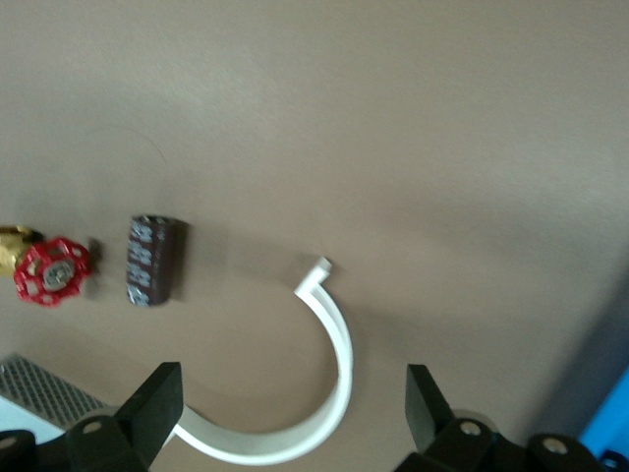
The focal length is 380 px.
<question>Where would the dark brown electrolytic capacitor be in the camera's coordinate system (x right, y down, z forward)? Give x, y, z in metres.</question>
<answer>(-0.111, -0.004, 0.256)</answer>
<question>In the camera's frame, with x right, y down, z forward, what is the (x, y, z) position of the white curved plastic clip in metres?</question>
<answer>(-0.072, 0.162, 0.299)</answer>
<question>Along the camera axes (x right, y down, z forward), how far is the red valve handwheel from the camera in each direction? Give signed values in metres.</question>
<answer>(-0.185, 0.021, 0.265)</answer>
